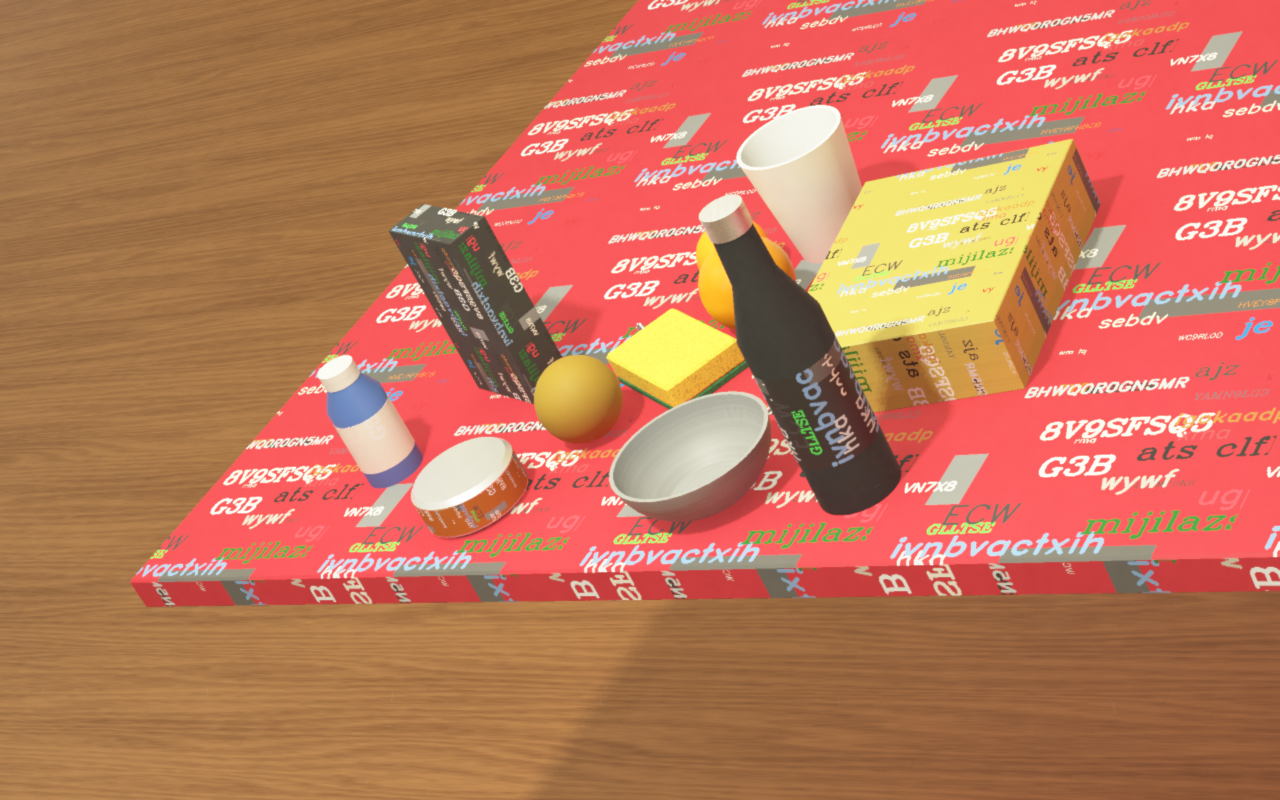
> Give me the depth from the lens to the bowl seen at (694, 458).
Roughly 1.95 m.
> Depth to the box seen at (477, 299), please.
Roughly 2.10 m.
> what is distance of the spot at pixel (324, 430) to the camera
Roughly 2.28 m.
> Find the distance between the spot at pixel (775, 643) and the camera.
Roughly 2.96 m.
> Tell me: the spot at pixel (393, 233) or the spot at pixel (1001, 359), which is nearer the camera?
The spot at pixel (1001, 359).
